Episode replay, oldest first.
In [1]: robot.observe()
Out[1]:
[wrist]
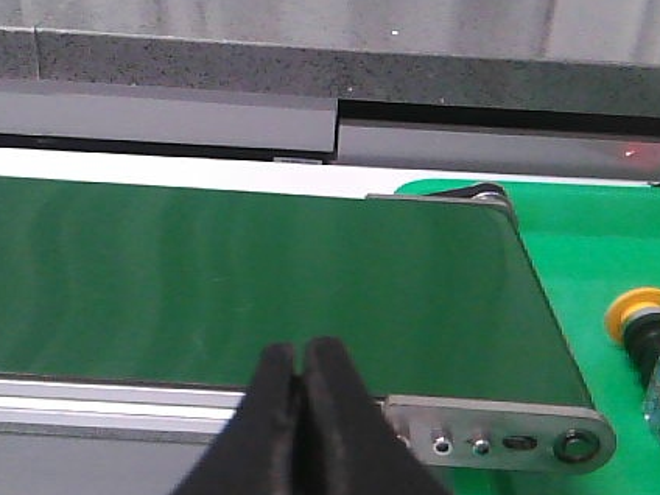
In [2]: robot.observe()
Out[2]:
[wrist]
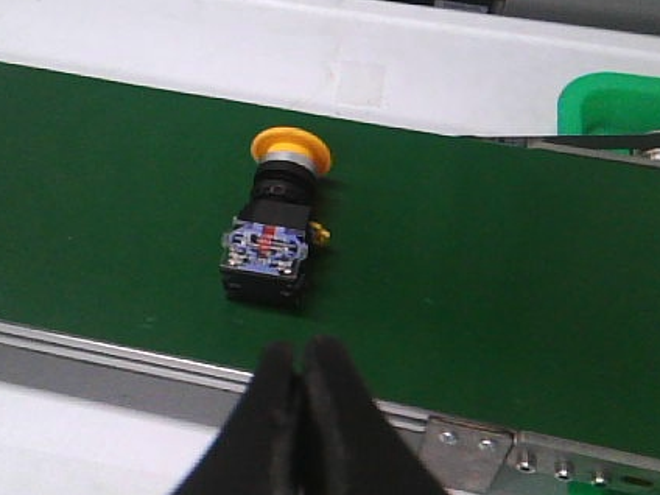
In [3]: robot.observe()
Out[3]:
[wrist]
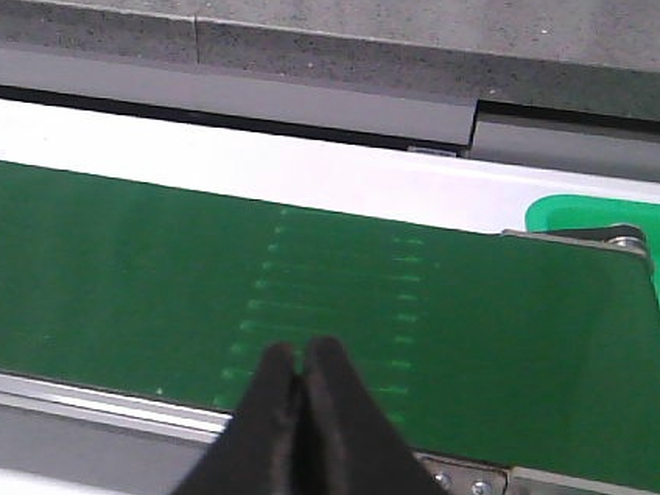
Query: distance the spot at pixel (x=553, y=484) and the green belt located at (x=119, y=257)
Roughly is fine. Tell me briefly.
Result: Looks like 229 mm.
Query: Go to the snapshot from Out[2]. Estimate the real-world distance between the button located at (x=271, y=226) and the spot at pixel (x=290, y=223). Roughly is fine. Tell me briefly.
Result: Around 8 mm, point to point.
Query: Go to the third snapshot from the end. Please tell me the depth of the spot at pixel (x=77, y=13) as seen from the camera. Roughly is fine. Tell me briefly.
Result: Maybe 585 mm.
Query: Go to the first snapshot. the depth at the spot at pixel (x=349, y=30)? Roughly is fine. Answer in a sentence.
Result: It's 592 mm away.
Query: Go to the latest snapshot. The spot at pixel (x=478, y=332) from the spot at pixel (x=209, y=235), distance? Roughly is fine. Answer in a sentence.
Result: They're about 149 mm apart.
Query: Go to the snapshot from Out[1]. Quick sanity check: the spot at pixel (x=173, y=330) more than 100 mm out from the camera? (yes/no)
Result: yes
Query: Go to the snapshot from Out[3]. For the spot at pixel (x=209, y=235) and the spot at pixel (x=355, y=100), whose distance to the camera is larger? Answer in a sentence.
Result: The spot at pixel (x=355, y=100) is further away.
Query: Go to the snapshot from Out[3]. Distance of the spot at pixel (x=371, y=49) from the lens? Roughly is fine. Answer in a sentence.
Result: I'd say 567 mm.
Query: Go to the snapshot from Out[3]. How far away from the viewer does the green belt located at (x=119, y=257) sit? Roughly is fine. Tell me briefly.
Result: 394 mm from the camera.
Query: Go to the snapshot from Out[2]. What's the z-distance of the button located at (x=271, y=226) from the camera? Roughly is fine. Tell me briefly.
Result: Around 326 mm.
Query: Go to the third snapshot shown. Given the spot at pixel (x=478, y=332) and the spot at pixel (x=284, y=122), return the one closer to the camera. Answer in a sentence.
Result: The spot at pixel (x=478, y=332) is closer.
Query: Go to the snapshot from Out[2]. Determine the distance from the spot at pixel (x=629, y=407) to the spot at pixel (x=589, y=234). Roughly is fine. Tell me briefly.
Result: Close to 83 mm.
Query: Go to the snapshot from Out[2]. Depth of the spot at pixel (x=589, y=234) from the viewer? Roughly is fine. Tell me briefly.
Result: Roughly 362 mm.
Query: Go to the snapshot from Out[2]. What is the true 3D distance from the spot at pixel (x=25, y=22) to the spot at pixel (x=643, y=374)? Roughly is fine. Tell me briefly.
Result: Just about 457 mm.
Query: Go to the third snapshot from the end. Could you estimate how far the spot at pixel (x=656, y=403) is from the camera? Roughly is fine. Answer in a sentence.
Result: Its depth is about 366 mm.
